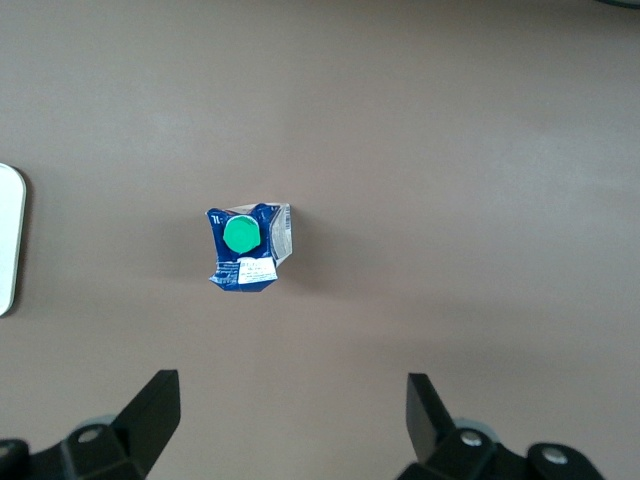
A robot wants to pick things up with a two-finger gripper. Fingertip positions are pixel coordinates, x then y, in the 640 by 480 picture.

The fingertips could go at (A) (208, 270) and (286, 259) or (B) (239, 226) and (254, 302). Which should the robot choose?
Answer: A

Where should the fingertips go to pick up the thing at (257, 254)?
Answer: [[211, 249], [286, 244]]

